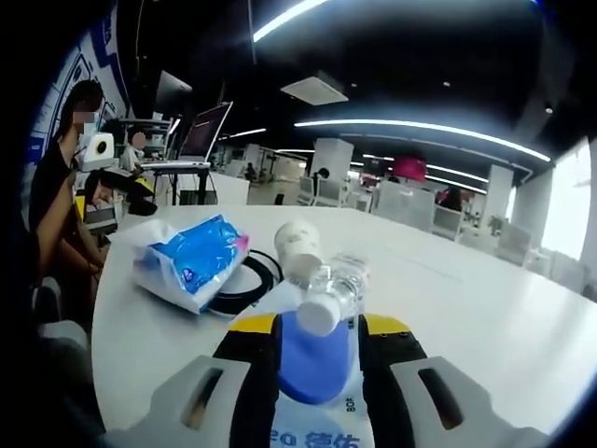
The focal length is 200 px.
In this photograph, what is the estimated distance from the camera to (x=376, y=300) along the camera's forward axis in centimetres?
26.2

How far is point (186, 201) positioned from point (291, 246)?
2.018m

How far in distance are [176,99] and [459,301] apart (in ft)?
6.455

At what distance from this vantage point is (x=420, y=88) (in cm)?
215.8

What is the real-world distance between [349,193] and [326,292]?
3248mm

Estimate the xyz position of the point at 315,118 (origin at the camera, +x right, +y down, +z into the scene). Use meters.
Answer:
(-0.040, -2.713, 4.370)

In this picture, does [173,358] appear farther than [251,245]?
No

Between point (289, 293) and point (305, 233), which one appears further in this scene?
point (305, 233)

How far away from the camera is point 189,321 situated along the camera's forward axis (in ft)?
0.482

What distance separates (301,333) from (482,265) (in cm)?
73.2

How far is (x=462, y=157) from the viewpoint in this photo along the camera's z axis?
3.709m

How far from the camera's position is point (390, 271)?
0.375 m

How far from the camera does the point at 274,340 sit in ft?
0.268

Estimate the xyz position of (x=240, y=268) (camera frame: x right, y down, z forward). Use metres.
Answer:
(-0.113, 0.060, 0.271)

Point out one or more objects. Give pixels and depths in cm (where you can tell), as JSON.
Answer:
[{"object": "blue-lidded wipes pack", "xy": [311, 367], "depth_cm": 11.2}, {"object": "clear plastic bottle", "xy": [331, 289]}, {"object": "white table", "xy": [485, 316]}, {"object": "blue-white tissue pack", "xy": [187, 259], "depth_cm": 15.5}, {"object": "white cup", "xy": [300, 250], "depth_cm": 25.3}]

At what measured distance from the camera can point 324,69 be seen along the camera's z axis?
2379 mm

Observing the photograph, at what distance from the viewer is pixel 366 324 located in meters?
0.092
